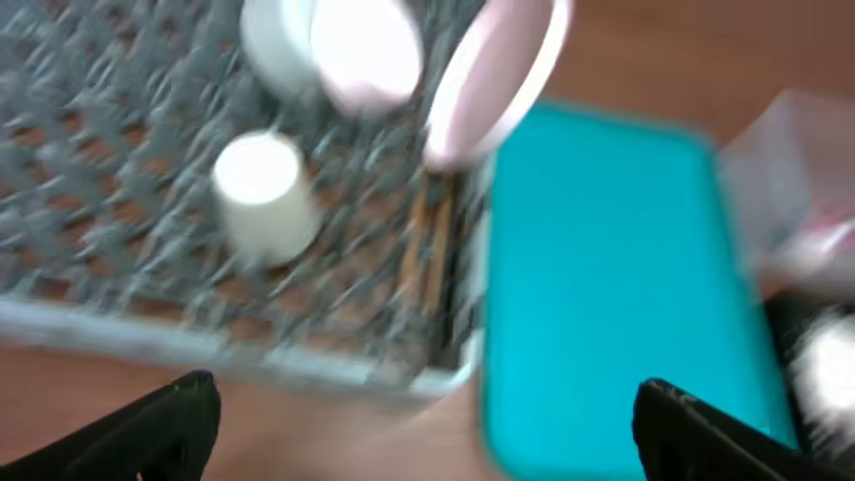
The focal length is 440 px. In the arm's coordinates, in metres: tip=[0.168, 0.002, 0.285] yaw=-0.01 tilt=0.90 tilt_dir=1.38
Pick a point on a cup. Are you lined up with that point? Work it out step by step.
Cup: at (262, 207)
Spot straight below the gripper: (345, 425)
Offset right in the image ≈ -0.074 m
Offset up in the image ≈ 0.136 m
Image right, in the arm's axes = (cos(yaw), sin(yaw)) = (cos(-0.01), sin(-0.01)) = (1.000, -0.010)
Image up, in the arm's axes = (-sin(yaw), cos(yaw)) = (0.010, 1.000)
Move = offset right · image right + offset up · image up = -0.074 · (1.000, -0.010) + 0.136 · (0.010, 1.000) = (-0.073, 0.137) m
Target = tip + move = (0.168, 0.002) + (-0.073, 0.137) = (0.095, 0.139) m
Distance to move = √((-0.073)² + 0.137²) = 0.155 m
Lined up (within 0.02 m)? 0.155 ≥ 0.02, so no
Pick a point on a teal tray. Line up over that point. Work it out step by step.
Teal tray: at (600, 294)
Spot straight below the gripper: (345, 425)
Offset right in the image ≈ 0.253 m
Offset up in the image ≈ 0.130 m
Image right, in the arm's axes = (cos(yaw), sin(yaw)) = (cos(-0.01), sin(-0.01)) = (1.000, -0.010)
Image up, in the arm's axes = (-sin(yaw), cos(yaw)) = (0.010, 1.000)
Move = offset right · image right + offset up · image up = 0.253 · (1.000, -0.010) + 0.130 · (0.010, 1.000) = (0.254, 0.127) m
Target = tip + move = (0.168, 0.002) + (0.254, 0.127) = (0.422, 0.129) m
Distance to move = √(0.254² + 0.127²) = 0.284 m
Already lined up (within 0.02 m)? 0.284 ≥ 0.02, so no
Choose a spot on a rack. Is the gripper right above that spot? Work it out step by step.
Rack: at (82, 174)
Spot straight below the gripper: (345, 425)
Offset right in the image ≈ -0.249 m
Offset up in the image ≈ 0.202 m
Image right, in the arm's axes = (cos(yaw), sin(yaw)) = (cos(-0.01), sin(-0.01)) = (1.000, -0.010)
Image up, in the arm's axes = (-sin(yaw), cos(yaw)) = (0.010, 1.000)
Move = offset right · image right + offset up · image up = -0.249 · (1.000, -0.010) + 0.202 · (0.010, 1.000) = (-0.247, 0.204) m
Target = tip + move = (0.168, 0.002) + (-0.247, 0.204) = (-0.079, 0.206) m
Distance to move = √((-0.247)² + 0.204²) = 0.320 m
Lined up (within 0.02 m)? 0.320 ≥ 0.02, so no
